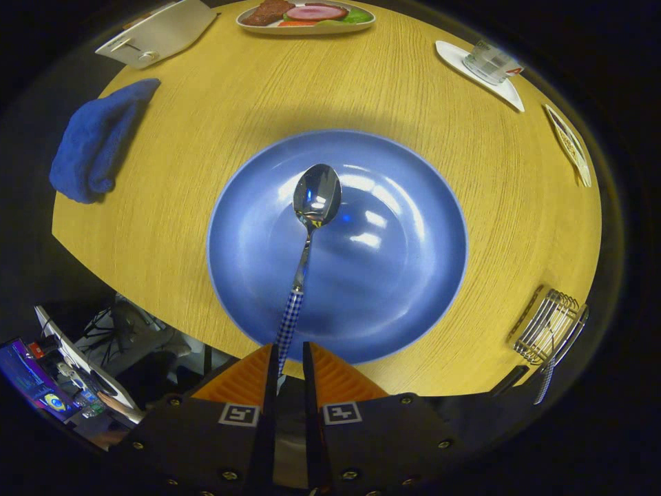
Which is further off, the point at (368, 147) or the big blue plate at pixel (398, 275)?
Answer: The big blue plate at pixel (398, 275).
Is the point at (124, 324) farther from the camera than the point at (379, 225)?
Answer: Yes.
depth from camera for the point at (159, 228)
Use centimetres.
Answer: 18.0 cm.
what depth is the point at (207, 276) at
Use centimetres.
Answer: 18.5 cm.
What is the depth value of the point at (151, 257)? Use centimetres.
Answer: 18.3 cm.
